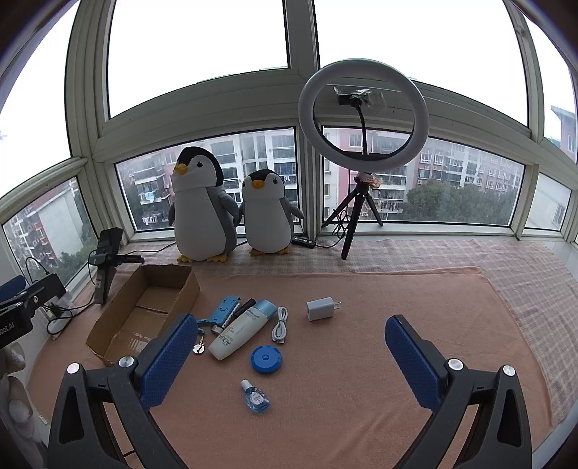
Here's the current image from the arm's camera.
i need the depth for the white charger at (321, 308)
approximately 38.1 centimetres
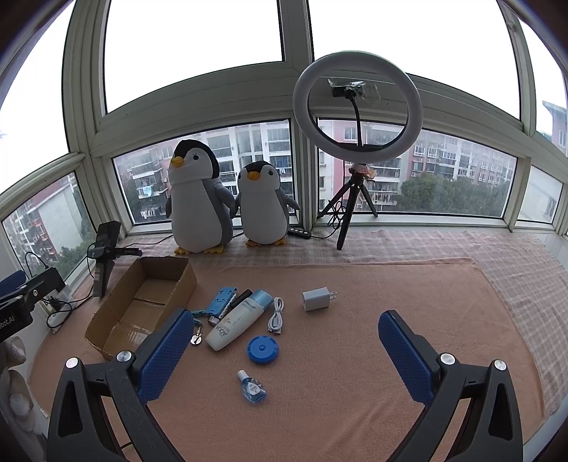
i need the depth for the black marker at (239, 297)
approximately 41.2 centimetres
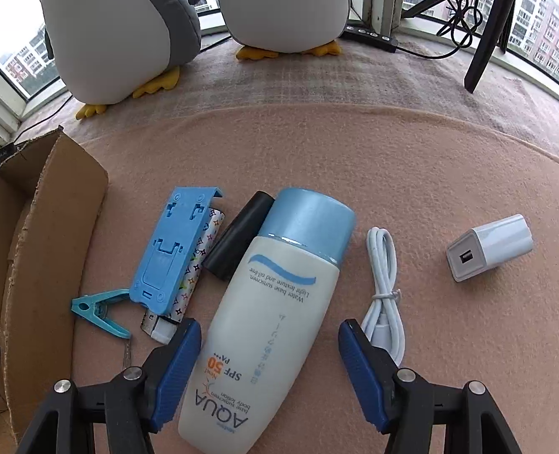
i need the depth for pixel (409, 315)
approximately 12.0 centimetres
